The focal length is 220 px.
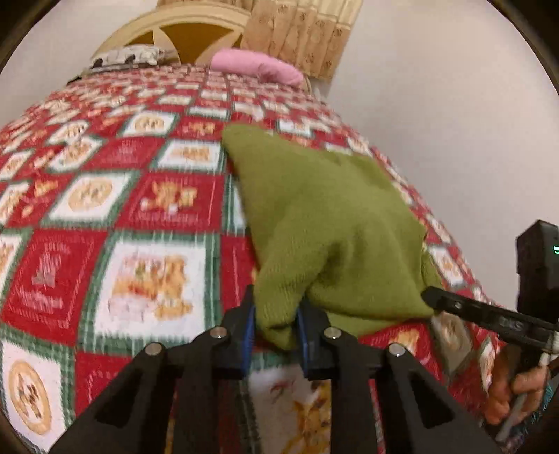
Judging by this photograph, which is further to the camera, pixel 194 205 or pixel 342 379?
pixel 194 205

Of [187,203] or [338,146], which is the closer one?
[187,203]

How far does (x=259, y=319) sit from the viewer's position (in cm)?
10.2

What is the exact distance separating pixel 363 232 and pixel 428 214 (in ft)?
1.189

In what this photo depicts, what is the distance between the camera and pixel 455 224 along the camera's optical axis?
38.34 inches

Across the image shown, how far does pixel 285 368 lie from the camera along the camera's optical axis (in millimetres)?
112

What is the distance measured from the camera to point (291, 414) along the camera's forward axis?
92 millimetres

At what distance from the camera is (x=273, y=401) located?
9.6cm

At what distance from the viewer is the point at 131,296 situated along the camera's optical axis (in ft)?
0.365

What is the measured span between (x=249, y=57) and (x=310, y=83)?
0.771 m

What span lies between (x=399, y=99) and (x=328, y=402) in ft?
6.492

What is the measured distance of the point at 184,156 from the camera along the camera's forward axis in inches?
8.99

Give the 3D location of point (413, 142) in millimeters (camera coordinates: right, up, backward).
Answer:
(1053, 721, -1232)

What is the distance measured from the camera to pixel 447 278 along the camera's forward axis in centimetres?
23.4

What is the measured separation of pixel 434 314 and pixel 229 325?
0.640 feet

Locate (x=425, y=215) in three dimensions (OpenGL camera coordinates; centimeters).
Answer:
(31.2, 4.8, -35.6)

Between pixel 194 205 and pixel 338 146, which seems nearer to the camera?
pixel 194 205

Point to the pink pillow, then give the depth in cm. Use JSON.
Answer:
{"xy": [257, 66], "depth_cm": 85.2}
